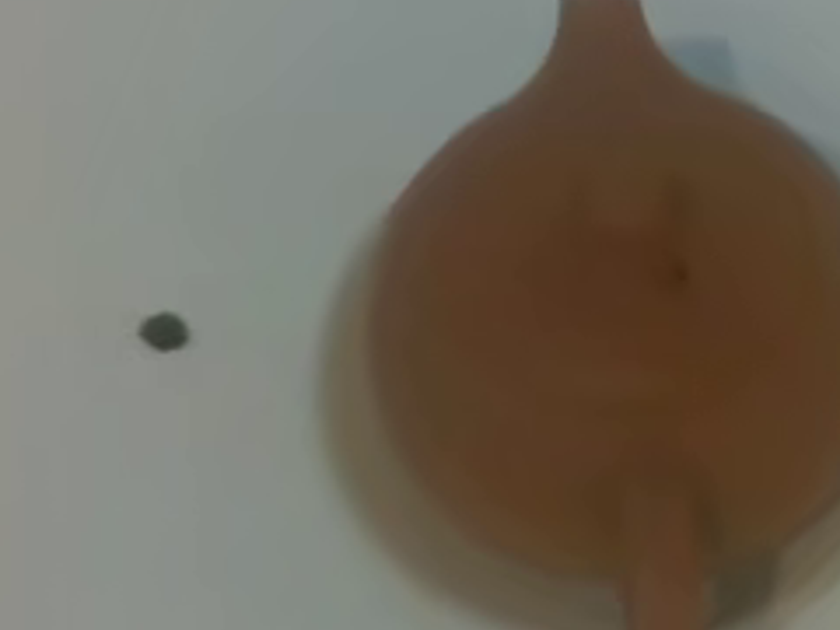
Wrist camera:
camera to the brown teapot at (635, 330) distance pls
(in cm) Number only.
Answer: 36.9
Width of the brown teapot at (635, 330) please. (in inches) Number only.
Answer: 3.9
